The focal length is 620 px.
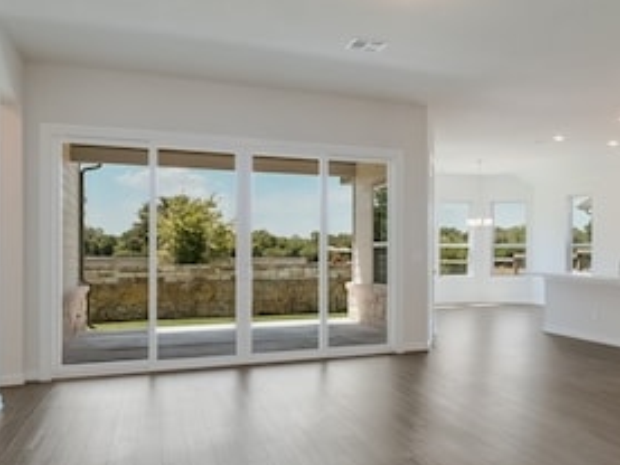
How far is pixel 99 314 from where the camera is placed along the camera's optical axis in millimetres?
7140

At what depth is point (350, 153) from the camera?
24.7ft

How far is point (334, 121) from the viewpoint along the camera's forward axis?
749 cm

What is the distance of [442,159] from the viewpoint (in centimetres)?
1198

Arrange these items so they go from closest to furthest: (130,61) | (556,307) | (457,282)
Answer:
(130,61)
(556,307)
(457,282)

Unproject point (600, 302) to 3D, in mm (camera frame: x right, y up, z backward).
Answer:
(4021, -969, -7900)

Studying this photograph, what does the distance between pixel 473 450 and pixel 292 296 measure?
3.91 m

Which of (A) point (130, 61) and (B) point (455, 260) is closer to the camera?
(A) point (130, 61)

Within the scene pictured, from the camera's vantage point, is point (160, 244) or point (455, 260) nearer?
point (160, 244)

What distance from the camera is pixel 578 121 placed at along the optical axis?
8137mm

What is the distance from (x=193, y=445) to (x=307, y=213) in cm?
371

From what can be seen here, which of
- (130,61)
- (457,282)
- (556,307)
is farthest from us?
(457,282)

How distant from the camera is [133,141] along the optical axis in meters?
7.07

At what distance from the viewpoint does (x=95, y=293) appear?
23.3ft

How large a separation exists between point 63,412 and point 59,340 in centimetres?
148

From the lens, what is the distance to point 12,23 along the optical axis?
5.69 metres

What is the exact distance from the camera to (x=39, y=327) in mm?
6697

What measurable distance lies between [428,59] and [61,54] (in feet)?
11.0

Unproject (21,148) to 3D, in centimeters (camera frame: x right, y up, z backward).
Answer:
(-256, 77, -678)

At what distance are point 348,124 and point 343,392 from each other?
3341 millimetres

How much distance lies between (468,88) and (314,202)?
222 centimetres

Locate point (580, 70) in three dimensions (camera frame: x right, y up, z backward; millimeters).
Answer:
(2705, 1628, -5823)

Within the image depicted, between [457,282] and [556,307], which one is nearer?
[556,307]
